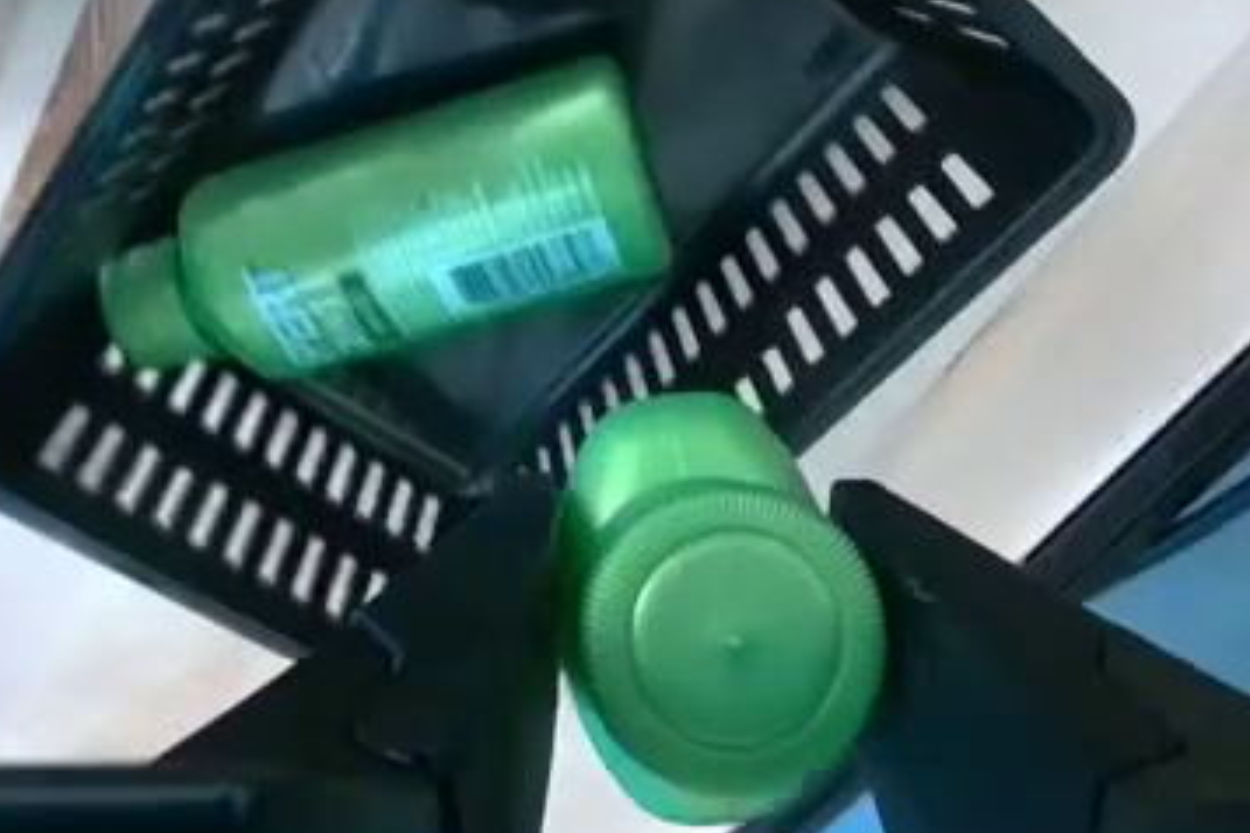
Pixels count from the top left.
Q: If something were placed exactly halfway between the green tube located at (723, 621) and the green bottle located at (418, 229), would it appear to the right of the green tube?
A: no
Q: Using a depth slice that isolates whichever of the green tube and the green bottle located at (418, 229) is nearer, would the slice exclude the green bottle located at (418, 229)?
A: yes
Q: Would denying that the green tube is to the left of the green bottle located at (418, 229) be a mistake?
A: no
